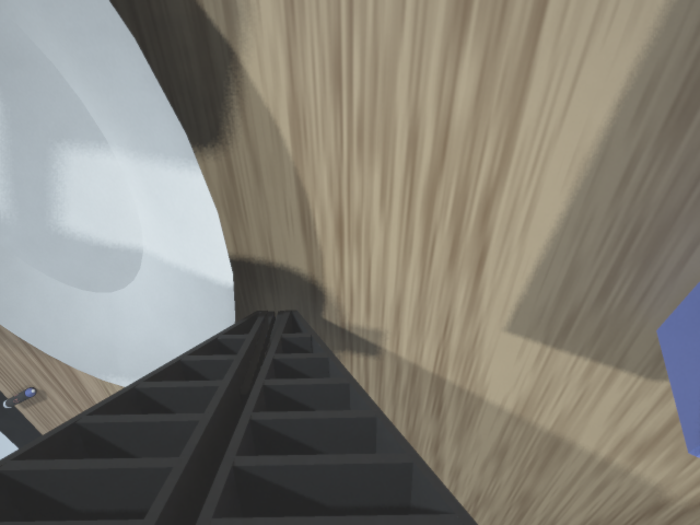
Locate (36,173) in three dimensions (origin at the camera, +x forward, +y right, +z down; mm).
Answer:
(126, -99, -28)

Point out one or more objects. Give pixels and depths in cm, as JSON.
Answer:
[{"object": "pen", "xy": [20, 397], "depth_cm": 30.8}]

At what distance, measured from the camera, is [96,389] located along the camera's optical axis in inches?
9.82

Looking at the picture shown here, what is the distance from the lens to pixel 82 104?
0.101 meters

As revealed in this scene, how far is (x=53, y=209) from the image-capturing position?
0.443 feet

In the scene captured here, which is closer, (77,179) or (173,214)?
(173,214)

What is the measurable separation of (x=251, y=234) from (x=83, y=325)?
0.107m

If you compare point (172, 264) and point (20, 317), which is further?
point (20, 317)

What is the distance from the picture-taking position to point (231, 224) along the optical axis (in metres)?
0.112

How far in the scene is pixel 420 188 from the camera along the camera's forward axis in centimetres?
8.3

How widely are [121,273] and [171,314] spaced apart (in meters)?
0.028

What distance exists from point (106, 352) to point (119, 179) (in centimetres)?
9.0

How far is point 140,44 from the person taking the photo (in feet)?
0.291

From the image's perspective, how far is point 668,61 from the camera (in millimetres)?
57

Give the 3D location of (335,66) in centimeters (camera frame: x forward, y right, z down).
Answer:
(7.5, -0.3, -3.7)

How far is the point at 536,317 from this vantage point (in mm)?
91

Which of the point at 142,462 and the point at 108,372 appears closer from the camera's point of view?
the point at 142,462

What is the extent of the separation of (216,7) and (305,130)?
0.028 metres
